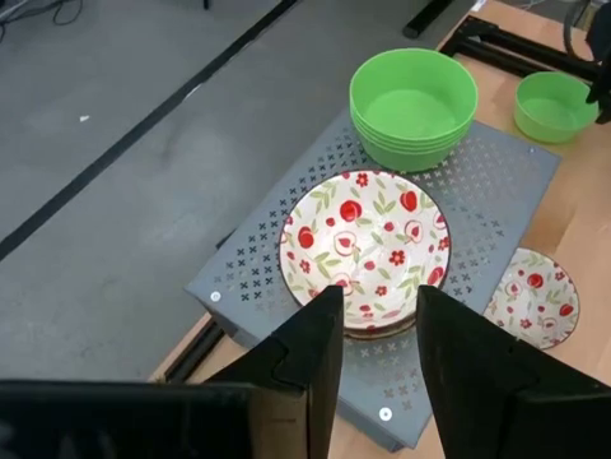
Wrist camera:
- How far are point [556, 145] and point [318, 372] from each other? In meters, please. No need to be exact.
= 0.7
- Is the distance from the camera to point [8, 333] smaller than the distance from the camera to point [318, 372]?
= No
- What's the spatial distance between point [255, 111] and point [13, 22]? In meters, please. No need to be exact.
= 1.5
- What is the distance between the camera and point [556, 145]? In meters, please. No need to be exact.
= 0.6
